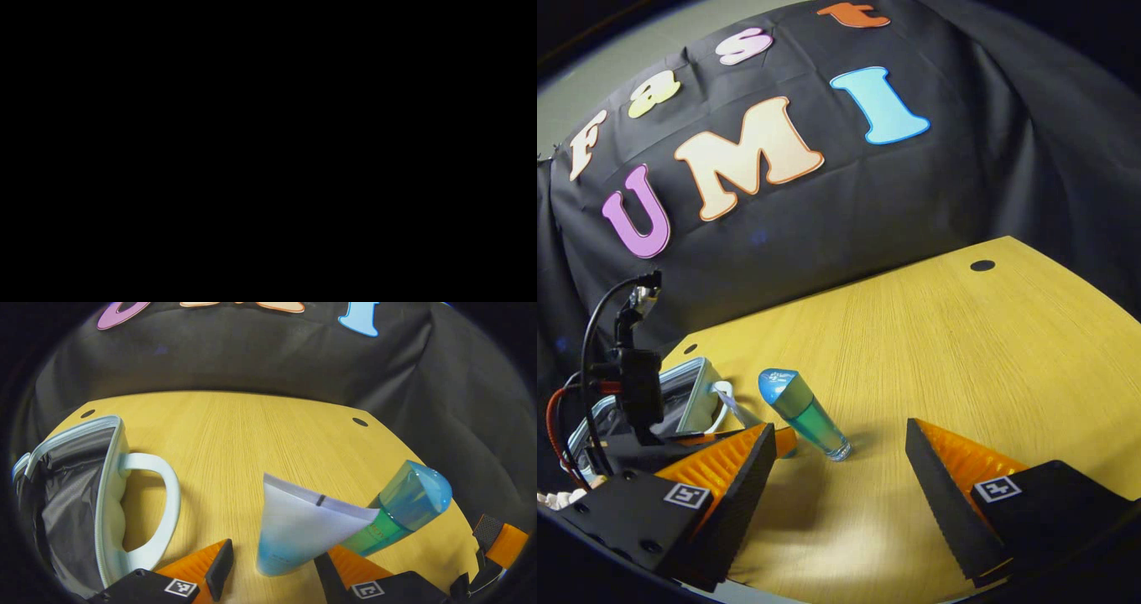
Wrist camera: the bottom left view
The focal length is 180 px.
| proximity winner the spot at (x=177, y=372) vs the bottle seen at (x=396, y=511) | bottle seen at (x=396, y=511) |
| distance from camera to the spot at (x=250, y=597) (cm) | 10 |
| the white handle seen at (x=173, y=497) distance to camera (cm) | 12 |
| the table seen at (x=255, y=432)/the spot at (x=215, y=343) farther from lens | spot at (x=215, y=343) |
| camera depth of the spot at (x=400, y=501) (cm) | 8 |
